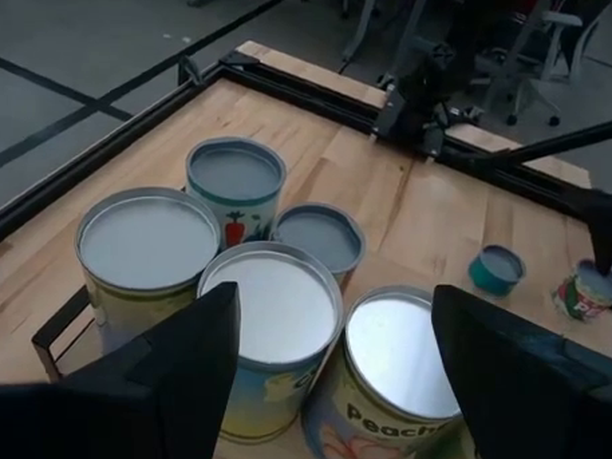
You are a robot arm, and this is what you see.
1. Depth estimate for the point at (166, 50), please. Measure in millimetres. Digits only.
2772
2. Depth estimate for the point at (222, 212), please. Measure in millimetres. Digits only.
238
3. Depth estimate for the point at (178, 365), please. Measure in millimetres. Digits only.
66
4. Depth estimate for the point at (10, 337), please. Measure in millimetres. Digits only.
408
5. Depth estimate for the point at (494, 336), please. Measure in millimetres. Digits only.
78
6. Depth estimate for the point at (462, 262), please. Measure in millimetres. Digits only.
609
